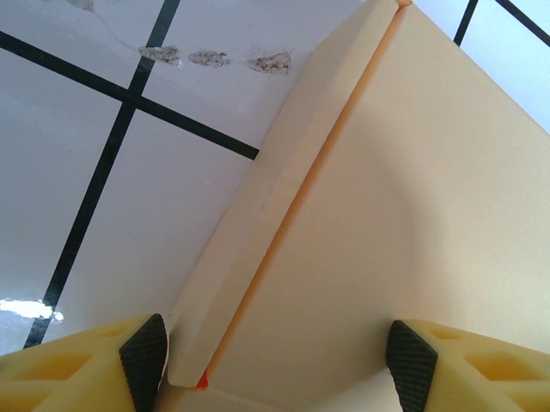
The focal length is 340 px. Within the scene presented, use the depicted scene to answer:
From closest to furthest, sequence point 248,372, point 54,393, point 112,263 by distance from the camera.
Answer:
1. point 54,393
2. point 248,372
3. point 112,263

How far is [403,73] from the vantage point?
0.08m

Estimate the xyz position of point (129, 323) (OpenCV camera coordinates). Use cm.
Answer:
(-3.6, 2.8, 8.3)

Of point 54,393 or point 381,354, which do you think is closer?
point 54,393

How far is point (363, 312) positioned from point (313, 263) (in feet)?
0.07

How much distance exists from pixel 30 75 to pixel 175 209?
53mm

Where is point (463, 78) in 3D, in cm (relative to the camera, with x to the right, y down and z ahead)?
(4.9, -3.4, 8.8)

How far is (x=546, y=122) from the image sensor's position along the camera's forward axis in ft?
0.51

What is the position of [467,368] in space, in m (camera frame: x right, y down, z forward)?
(0.037, 0.031, 0.064)

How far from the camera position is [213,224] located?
112 millimetres

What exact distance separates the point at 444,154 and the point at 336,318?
5.1cm

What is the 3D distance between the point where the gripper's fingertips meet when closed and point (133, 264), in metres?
0.05

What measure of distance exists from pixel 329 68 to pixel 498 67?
10.3 centimetres

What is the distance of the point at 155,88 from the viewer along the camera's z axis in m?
0.10

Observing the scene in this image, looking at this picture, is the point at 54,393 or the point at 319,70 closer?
the point at 54,393

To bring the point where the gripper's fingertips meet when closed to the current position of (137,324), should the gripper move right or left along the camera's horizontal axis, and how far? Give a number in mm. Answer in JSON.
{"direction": "left", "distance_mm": 36}

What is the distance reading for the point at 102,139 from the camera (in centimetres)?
9.8

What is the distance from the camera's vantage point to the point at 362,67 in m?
0.08

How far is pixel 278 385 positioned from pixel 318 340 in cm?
1.4

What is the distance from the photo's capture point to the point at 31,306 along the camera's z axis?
3.85 inches

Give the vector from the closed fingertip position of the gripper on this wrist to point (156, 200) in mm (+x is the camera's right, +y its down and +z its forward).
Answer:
(-38, -37, 12)

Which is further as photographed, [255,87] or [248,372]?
[255,87]

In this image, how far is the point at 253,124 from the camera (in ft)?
0.37

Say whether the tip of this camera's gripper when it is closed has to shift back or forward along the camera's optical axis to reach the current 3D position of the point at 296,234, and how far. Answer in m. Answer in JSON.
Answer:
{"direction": "back", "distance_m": 0.017}

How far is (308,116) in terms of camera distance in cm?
8.0

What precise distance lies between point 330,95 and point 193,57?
5.1 centimetres

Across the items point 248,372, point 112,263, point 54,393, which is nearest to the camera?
point 54,393
